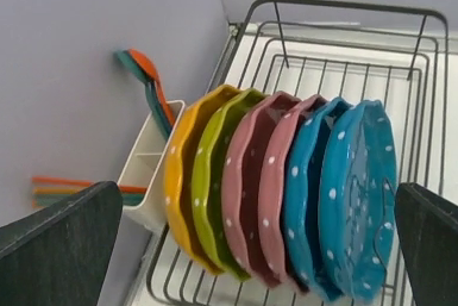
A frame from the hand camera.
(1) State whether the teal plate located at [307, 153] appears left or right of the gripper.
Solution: Right.
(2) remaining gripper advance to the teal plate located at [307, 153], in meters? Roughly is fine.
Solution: 0.15m.
